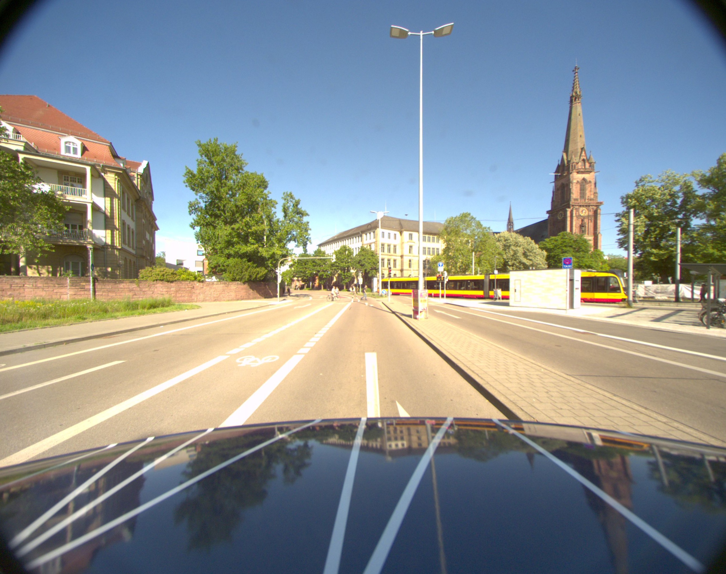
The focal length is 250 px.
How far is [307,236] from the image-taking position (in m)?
34.9

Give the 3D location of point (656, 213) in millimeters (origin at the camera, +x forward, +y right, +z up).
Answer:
(44297, 50841, 13273)

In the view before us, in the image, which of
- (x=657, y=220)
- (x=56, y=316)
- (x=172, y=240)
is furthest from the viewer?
(x=172, y=240)

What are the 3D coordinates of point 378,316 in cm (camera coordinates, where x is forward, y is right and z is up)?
(1427, 80, -151)

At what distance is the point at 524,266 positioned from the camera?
223ft

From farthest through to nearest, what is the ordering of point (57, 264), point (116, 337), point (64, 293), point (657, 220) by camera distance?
1. point (657, 220)
2. point (57, 264)
3. point (64, 293)
4. point (116, 337)

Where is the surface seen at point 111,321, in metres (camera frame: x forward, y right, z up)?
(12.19, -12.11, -1.51)

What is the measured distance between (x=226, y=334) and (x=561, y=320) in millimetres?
15313

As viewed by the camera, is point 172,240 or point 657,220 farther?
point 172,240

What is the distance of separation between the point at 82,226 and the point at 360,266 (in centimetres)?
4917

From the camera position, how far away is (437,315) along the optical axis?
14369 millimetres

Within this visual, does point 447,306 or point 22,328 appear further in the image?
point 447,306

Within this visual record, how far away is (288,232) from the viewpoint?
35.0 meters

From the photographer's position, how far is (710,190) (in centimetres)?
3857

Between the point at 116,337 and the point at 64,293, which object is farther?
the point at 64,293

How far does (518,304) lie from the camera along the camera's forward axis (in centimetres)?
1962

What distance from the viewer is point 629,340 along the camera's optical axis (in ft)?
26.9

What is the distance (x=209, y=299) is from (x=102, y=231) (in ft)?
51.8

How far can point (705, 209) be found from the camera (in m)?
36.8

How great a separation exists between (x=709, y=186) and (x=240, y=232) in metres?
68.2

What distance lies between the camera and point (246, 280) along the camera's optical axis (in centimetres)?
3133

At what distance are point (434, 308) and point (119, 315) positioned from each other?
19.3 meters

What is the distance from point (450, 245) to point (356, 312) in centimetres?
5664
